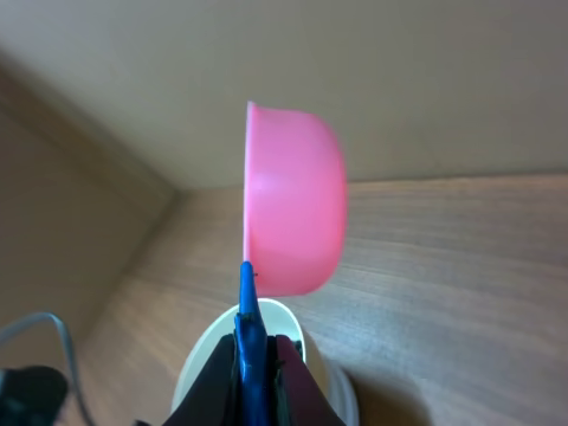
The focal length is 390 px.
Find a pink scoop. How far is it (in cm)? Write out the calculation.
Location: (294, 195)
Edge pixels: (295, 111), (295, 294)
Span in the image = 294 - 111 = 183 px
Actual span ≈ 6.9 cm
Depth = focal length × actual span / span in the image = 390 × 6.9 / 183 = 14.7 cm
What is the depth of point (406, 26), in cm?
32.5
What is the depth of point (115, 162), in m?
1.010
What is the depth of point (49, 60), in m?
0.764
